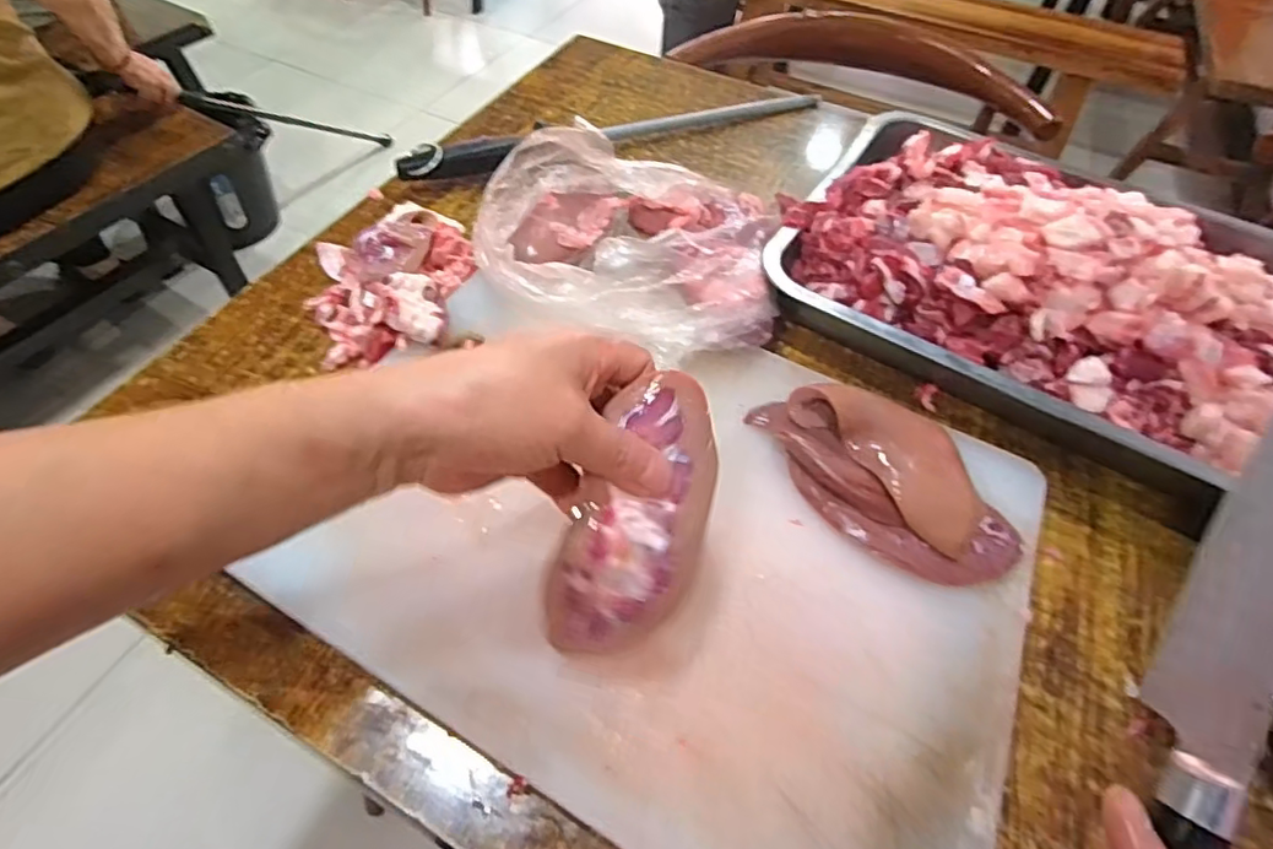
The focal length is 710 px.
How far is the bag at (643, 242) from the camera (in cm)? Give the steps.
Opposite edges: (484, 188), (775, 318)
True size ≈ 22.2 cm
Size in pixels = sqrt((775 - 484)^2 + (318 - 188)^2) = 319 px
Distance from the camera = focal length * true size / size in pixels = 710 * 22.2 / 319 = 49.4 cm
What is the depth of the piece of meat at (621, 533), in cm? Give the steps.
Opposite edges: (685, 373), (585, 654)
True size ≈ 13.1 cm
Size in pixels = sqrt((685 - 585)^2 + (654 - 373)^2) = 298 px
Distance from the camera = focal length * true size / size in pixels = 710 * 13.1 / 298 = 31.2 cm
